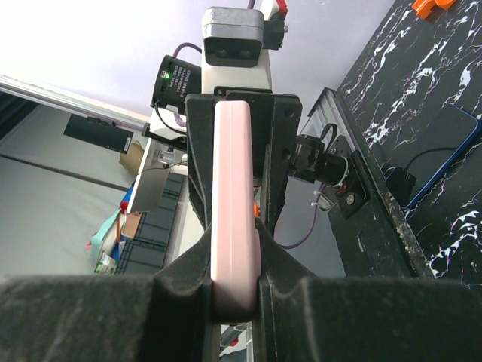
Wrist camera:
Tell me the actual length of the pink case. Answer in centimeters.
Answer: Looks like 6.9 centimetres.
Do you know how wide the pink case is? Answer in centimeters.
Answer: 1.2 centimetres wide.
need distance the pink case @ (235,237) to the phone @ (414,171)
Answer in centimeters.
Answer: Looks like 43.3 centimetres.
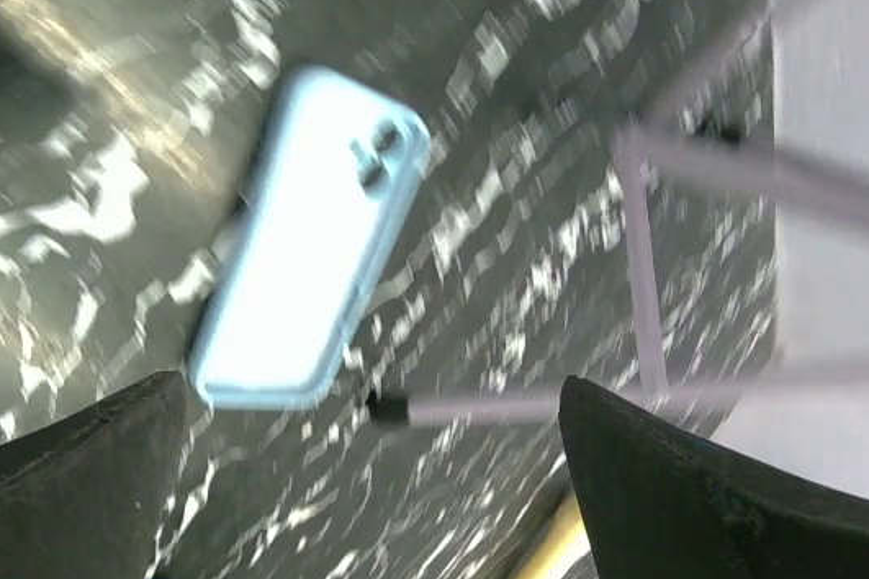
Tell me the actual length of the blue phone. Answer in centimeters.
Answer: Looks like 16.1 centimetres.
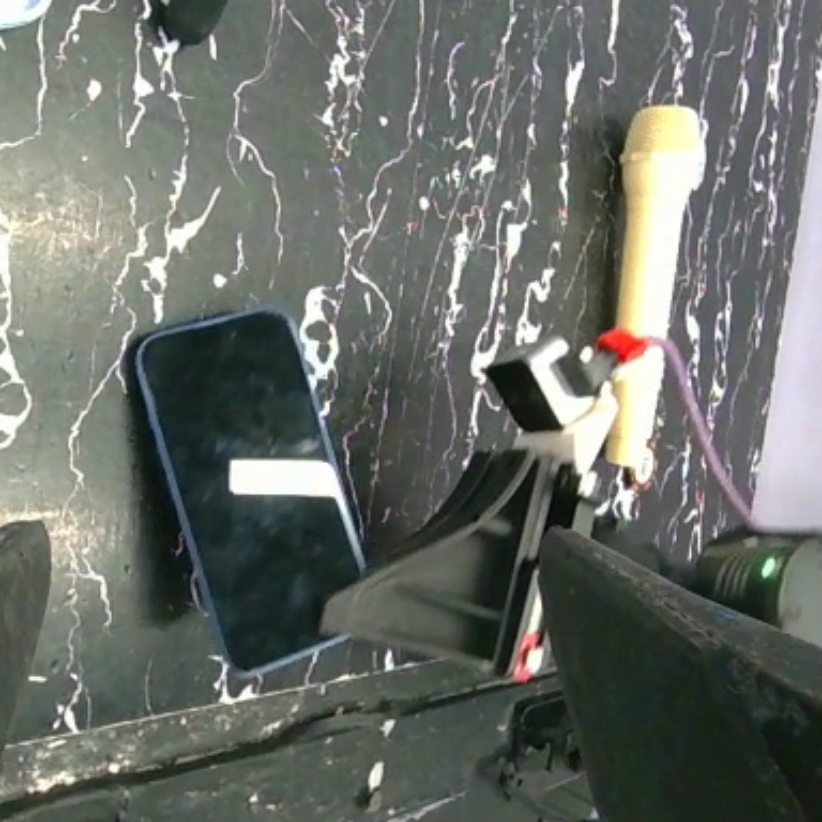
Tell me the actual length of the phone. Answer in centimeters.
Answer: Looks like 14.6 centimetres.
